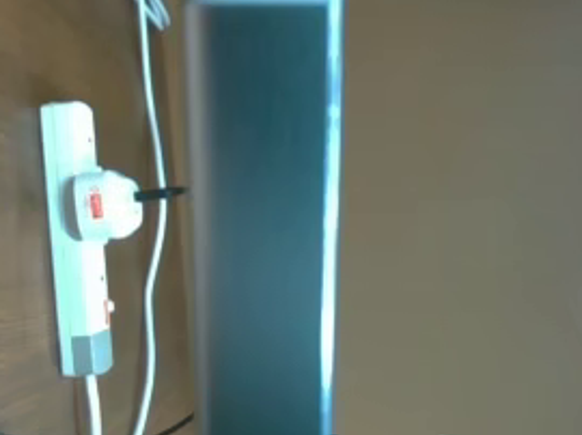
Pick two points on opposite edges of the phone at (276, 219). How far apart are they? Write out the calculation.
Real size ≈ 1.1 cm
Endpoints: (195, 219), (337, 219)
Size in the image = 337 - 195 = 142 px
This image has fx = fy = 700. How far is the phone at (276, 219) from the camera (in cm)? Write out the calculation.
Depth = focal length × real size / size in the image = 700 × 1.1 / 142 = 5.4 cm
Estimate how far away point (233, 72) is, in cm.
5.1
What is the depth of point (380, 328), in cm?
89.4
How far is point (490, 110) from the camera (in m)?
0.881
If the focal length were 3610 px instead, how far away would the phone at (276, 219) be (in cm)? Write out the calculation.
Depth = focal length × real size / size in the image = 3610 × 1.1 / 142 = 28.0 cm
